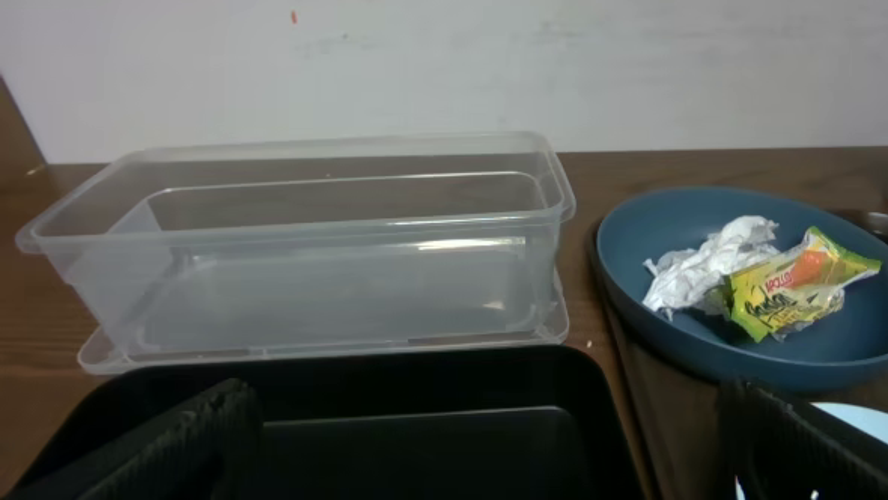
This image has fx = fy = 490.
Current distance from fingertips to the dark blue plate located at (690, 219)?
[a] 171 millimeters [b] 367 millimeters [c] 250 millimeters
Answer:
b
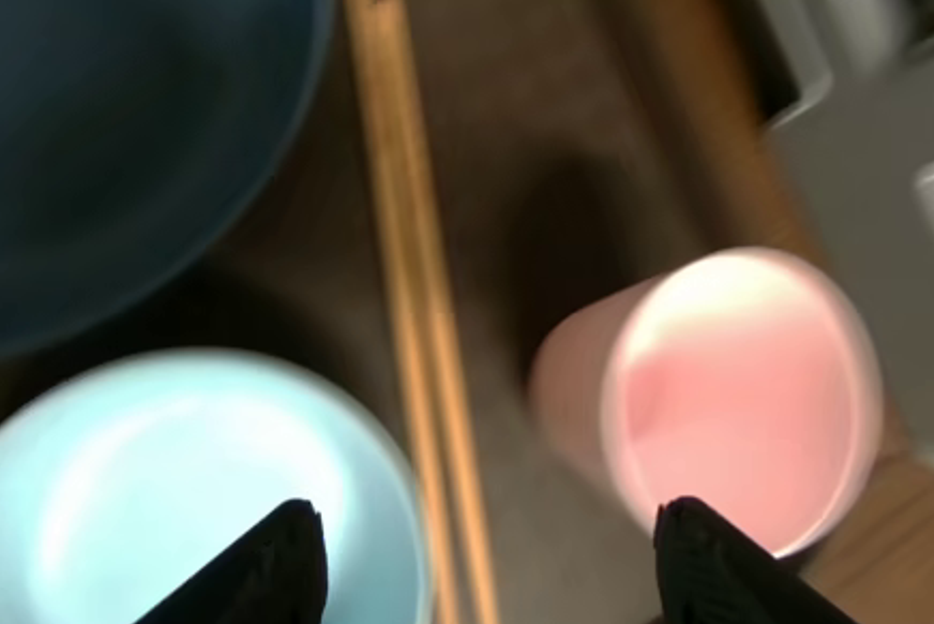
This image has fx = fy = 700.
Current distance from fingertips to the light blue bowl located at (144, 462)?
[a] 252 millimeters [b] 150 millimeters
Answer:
b
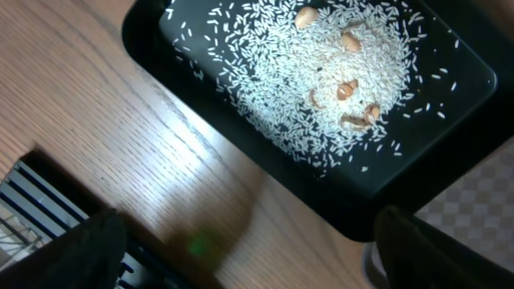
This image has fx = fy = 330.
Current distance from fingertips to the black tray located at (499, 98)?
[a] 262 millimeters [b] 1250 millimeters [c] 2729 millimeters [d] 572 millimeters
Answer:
a
